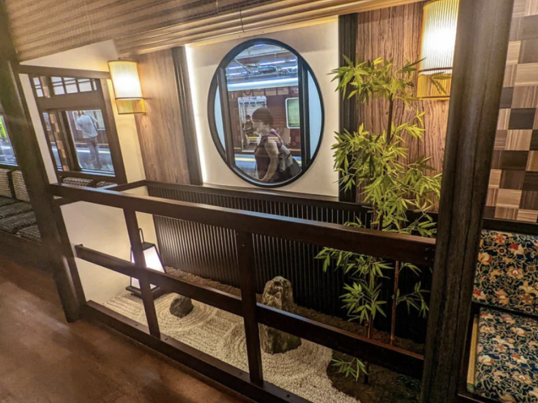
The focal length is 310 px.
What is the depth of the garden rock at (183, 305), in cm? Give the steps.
Edges: (171, 302), (192, 311)
Actual size ≈ 21.4 cm
Apparent size = √((192 - 171)² + (311 - 302)²) = 23 px
Depth = focal length × actual size / apparent size = 310 × 21.4 / 23 = 288.4 cm
